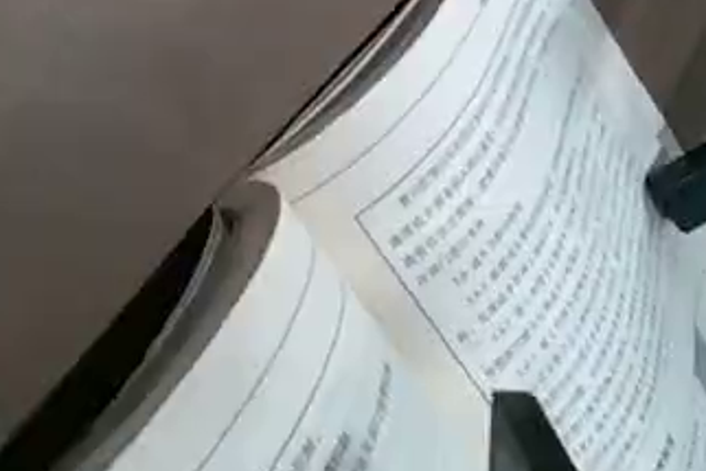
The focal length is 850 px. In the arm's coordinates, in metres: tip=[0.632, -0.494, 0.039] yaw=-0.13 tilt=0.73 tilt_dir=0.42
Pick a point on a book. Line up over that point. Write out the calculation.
Book: at (448, 237)
Spot straight below the gripper: (248, 403)
Gap right in the image ≈ 0.077 m
Gap up in the image ≈ 0.037 m
Image right, in the arm's axes = (cos(yaw), sin(yaw)) = (cos(-0.13), sin(-0.13)) = (0.992, -0.130)
Image up, in the arm's axes = (-sin(yaw), cos(yaw)) = (0.130, 0.992)
Move = gap right · image right + gap up · image up = 0.077 · (0.992, -0.130) + 0.037 · (0.130, 0.992) = (0.081, 0.027) m
New position = tip + move = (0.632, -0.494) + (0.081, 0.027) = (0.713, -0.467) m
Length of the move = √(0.081² + 0.027²) = 0.085 m
Lined up to begin with (within 0.02 m)? 0.085 ≥ 0.02, so no
